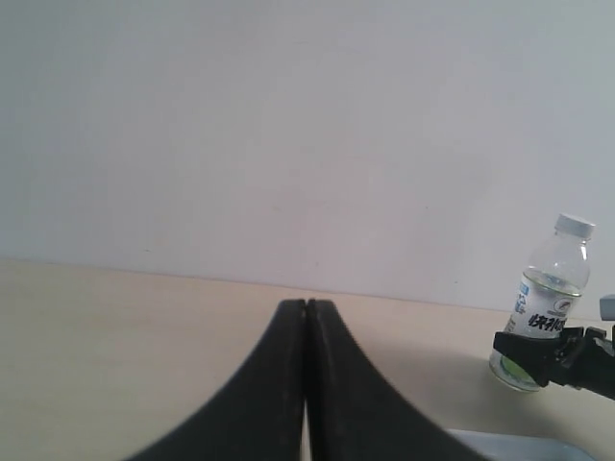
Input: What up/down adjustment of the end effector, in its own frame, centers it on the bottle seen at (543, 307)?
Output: down 19.2 cm
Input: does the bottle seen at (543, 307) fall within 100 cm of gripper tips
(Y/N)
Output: Y
